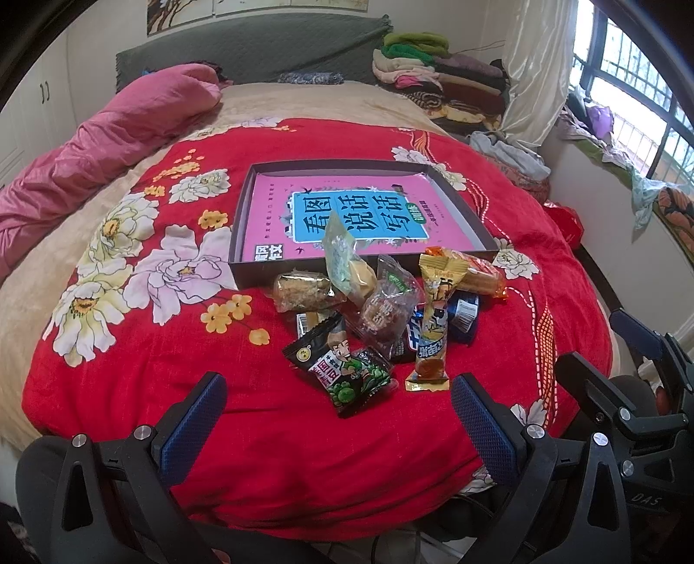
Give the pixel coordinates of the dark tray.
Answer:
(237,261)

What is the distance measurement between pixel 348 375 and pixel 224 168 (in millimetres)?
393

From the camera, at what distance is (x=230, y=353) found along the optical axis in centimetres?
20.5

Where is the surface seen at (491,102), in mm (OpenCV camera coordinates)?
(1034, -1350, 1271)

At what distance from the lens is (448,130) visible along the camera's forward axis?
138.1cm

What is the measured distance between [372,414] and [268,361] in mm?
95

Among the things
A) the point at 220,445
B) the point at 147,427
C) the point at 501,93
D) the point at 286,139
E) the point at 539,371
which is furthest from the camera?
the point at 501,93

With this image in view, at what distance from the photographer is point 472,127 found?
136.4 cm

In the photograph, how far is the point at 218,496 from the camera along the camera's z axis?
5.77 inches

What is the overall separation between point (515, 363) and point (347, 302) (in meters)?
0.183

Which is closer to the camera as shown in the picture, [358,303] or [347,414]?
[347,414]

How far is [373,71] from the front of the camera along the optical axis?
1.451 metres

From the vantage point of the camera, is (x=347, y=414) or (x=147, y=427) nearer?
(x=147, y=427)

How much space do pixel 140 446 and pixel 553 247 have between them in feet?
1.811

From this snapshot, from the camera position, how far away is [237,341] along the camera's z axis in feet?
0.697

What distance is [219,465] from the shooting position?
0.158 meters

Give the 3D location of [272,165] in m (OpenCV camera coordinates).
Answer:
(-0.109, -0.206, 0.375)

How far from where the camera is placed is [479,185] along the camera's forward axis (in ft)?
1.438
